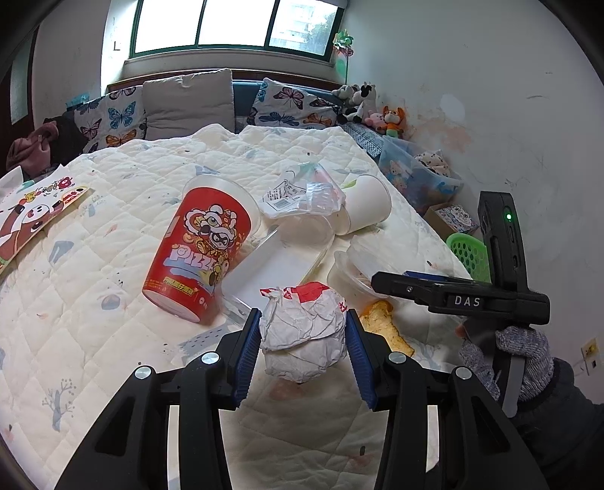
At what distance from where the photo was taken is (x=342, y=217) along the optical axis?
27.7 centimetres

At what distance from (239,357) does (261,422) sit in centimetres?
10.9

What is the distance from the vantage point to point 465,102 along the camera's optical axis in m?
0.79

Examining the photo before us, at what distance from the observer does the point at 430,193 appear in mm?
946

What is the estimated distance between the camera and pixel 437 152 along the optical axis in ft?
3.36

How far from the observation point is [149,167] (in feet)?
1.13

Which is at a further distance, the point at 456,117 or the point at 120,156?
the point at 456,117

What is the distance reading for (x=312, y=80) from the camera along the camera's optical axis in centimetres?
160.7

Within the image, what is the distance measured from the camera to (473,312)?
0.13 m

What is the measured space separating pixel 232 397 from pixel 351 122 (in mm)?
1767

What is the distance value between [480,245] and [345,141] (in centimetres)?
46.2

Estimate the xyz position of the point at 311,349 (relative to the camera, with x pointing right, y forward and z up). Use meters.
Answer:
(0.005, 0.107, -0.045)

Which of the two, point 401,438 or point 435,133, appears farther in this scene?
point 435,133

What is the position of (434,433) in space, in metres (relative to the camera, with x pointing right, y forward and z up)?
(0.129, 0.147, -0.171)

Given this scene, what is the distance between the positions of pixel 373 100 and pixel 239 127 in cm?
98.9

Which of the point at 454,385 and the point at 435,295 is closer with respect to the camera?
the point at 454,385

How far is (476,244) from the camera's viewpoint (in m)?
0.48

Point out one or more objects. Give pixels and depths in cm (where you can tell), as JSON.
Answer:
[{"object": "printed paper sheet", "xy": [30, 222]}, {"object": "green basket", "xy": [468, 253], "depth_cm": 50.5}, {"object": "red pizza-print cup", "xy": [196, 256], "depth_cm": 16.6}, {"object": "white box lid", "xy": [272, 268], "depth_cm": 25.0}]
